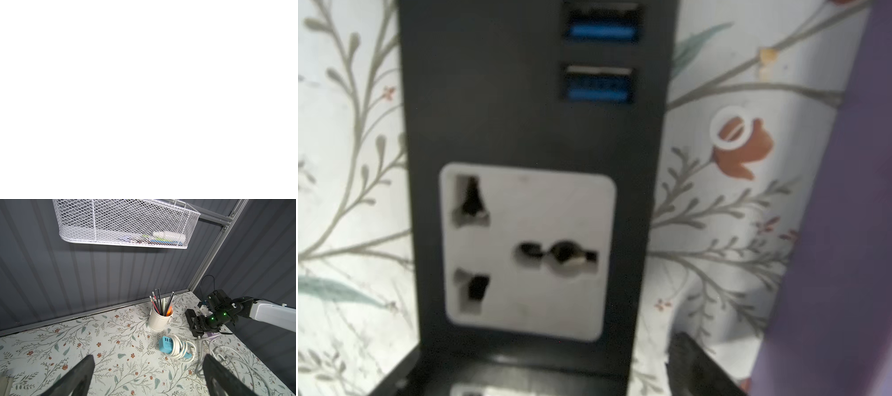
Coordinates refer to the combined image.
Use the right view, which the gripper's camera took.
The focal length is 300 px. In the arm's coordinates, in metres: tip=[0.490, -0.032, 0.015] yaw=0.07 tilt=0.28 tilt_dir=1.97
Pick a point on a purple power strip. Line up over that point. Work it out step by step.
Purple power strip: at (887, 195)
Where the gripper would land: (564, 344)
Gap right in the picture ≈ 0.071 m
Gap up in the picture ≈ 0.053 m
Picture right, in the arm's axes = (cos(yaw), sin(yaw)) = (cos(0.07), sin(0.07)) = (0.998, 0.070)
Picture up, in the arm's axes = (-sin(yaw), cos(yaw)) = (-0.070, 0.998)
Move = gap right * picture right + gap up * picture up = 0.071 * (0.998, 0.070) + 0.053 * (-0.070, 0.998) = (0.067, 0.058) m
New position = tip + move = (0.490, -0.032) + (0.067, 0.058) = (0.557, 0.026) m
Distance to move = sqrt(0.067^2 + 0.058^2) = 0.089 m
Lined up to begin with (within 0.02 m)? 0.089 >= 0.02, so no
